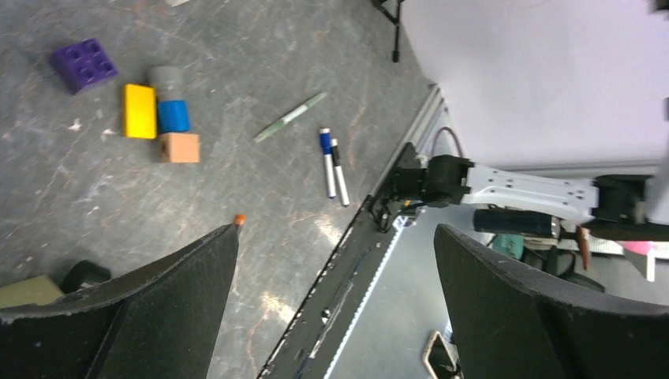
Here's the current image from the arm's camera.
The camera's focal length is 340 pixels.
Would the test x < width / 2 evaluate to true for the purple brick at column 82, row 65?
yes
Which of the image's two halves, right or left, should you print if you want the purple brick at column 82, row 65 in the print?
left
